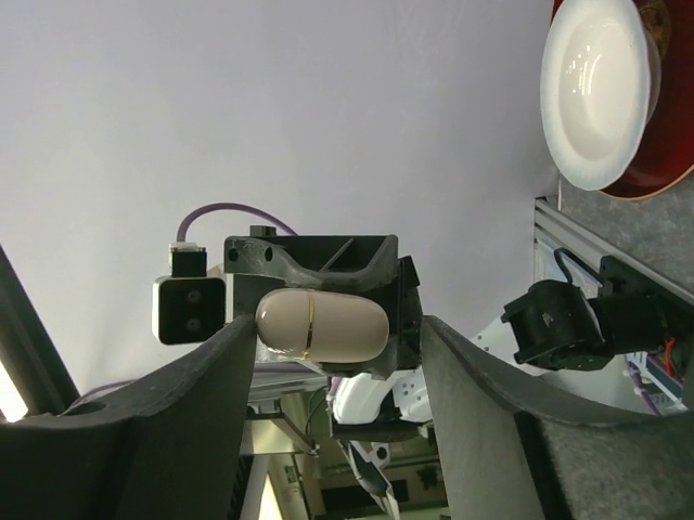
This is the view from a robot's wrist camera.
In this image, the depth of the point at column 190, row 181 is roughly 691mm.
In this image, the depth of the point at column 387, row 408 is roughly 548mm.
In this image, the depth of the point at column 414, row 16 is roughly 605mm.
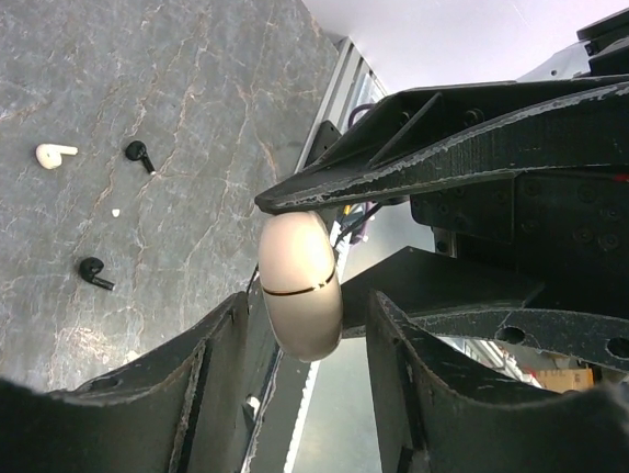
In this image, the depth of the point at column 194, row 157 is roughly 426mm.
In this image, the depth of the point at column 102, row 337 is roughly 322mm.
In this image, the depth of the point at column 213, row 125 is roughly 454mm.
